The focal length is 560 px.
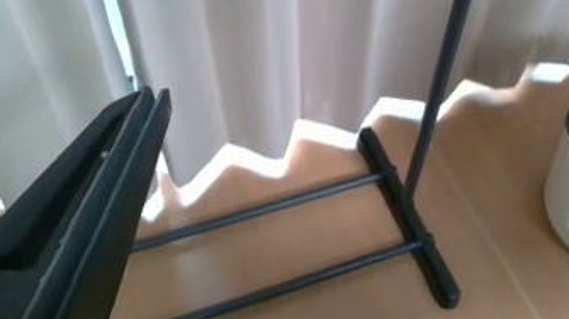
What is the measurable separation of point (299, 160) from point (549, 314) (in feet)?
1.82

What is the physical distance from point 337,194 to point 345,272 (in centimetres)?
17.1

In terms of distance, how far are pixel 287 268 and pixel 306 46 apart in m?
0.41

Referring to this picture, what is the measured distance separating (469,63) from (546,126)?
0.23 m

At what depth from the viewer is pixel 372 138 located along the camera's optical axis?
1.16m

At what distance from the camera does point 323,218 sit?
3.563 feet

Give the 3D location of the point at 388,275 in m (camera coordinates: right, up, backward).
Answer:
(0.190, -0.209, -1.012)

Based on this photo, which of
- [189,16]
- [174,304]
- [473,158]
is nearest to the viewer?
[189,16]

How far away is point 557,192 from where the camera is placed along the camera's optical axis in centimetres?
100.4

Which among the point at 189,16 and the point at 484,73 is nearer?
the point at 189,16

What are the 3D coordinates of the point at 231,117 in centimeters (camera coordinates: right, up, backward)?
(-9.7, 8.2, -106.9)

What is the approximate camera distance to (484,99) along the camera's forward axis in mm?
1267

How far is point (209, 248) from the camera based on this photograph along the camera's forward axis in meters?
1.05

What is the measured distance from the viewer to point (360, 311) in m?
0.97

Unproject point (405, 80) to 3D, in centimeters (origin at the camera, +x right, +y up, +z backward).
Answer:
(26.0, 17.1, -117.0)

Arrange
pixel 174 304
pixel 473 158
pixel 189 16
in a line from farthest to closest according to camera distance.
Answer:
pixel 473 158
pixel 174 304
pixel 189 16

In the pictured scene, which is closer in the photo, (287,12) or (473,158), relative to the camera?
(287,12)

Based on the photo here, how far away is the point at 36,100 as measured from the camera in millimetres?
889

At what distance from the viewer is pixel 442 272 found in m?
0.98

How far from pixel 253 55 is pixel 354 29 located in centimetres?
18.7

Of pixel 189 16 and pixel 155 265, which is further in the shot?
pixel 155 265

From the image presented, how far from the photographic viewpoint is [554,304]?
97.0 centimetres

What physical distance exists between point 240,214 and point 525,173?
59.7cm
